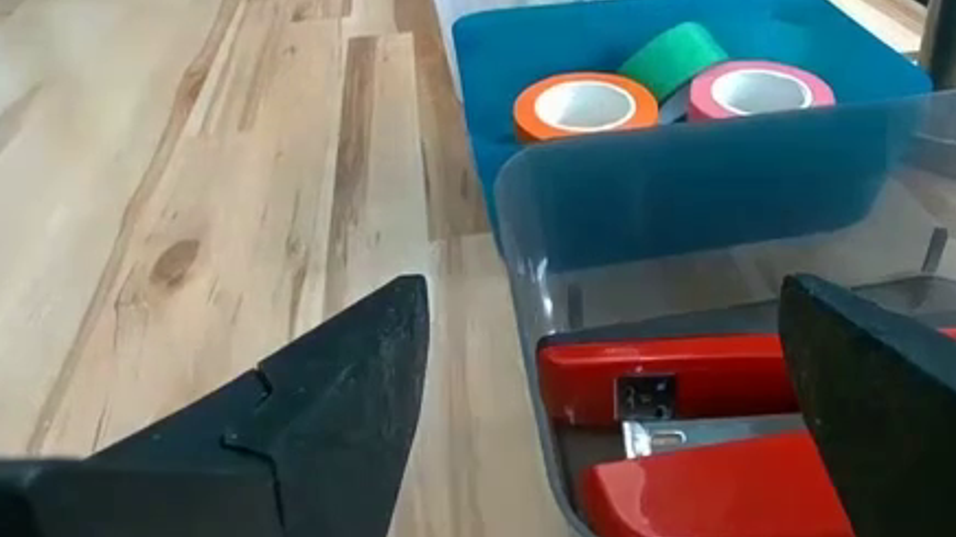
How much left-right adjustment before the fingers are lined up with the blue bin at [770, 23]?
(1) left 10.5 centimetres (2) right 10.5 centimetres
2
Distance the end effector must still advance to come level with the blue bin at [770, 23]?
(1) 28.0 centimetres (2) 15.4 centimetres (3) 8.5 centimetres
1
